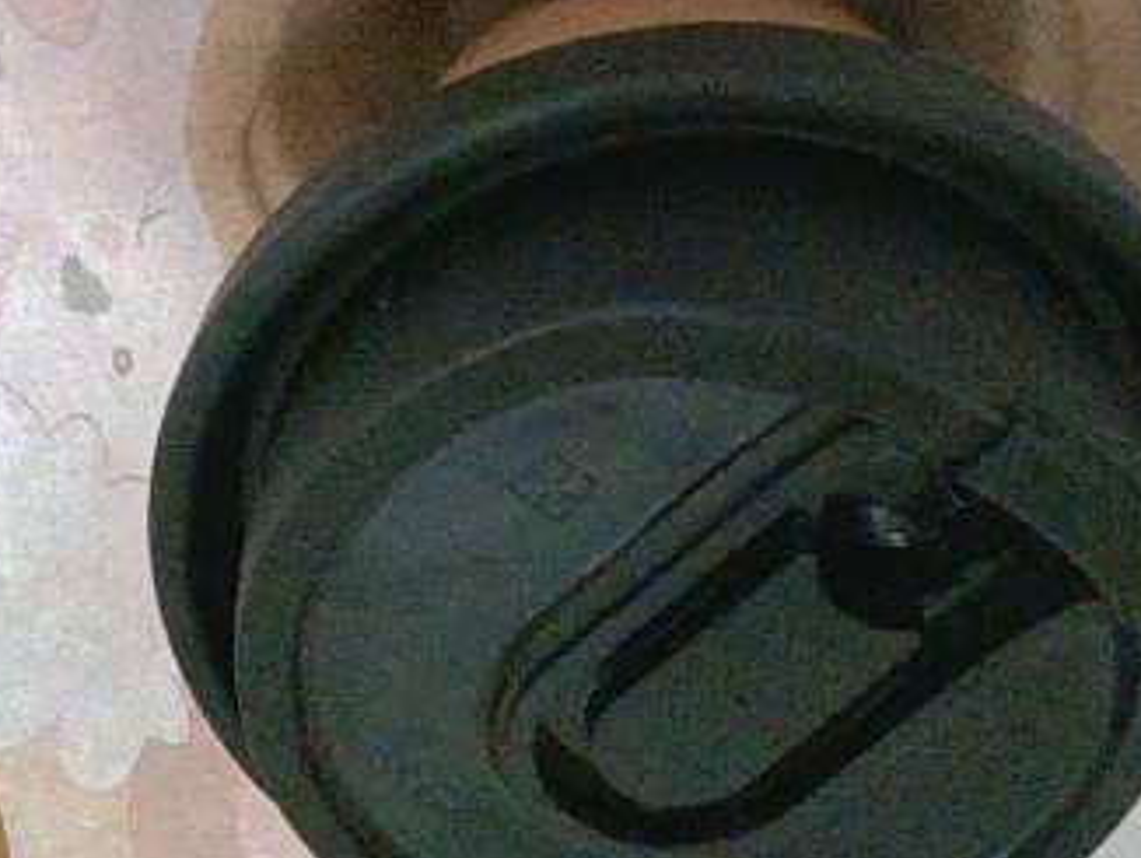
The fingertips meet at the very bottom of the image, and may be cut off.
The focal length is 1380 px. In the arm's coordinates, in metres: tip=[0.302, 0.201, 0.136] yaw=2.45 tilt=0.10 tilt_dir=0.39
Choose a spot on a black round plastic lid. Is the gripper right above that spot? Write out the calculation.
Black round plastic lid: at (705, 537)
Spot straight below the gripper: (635, 695)
Offset right in the picture ≈ 0.005 m
Offset up in the picture ≈ 0.016 m
Picture right, in the arm's axes = (cos(yaw), sin(yaw)) = (cos(2.45), sin(2.45)) = (-0.770, 0.638)
Picture up, in the arm's axes = (-sin(yaw), cos(yaw)) = (-0.638, -0.770)
Move = offset right * picture right + offset up * picture up = 0.005 * (-0.770, 0.638) + 0.016 * (-0.638, -0.770) = (-0.014, -0.009) m
Goal = tip + move = (0.302, 0.201) + (-0.014, -0.009) = (0.288, 0.192) m
Length of the move = sqrt((-0.014)^2 + (-0.009)^2) = 0.017 m
Lined up (within 0.02 m)? 0.017 < 0.02, so yes
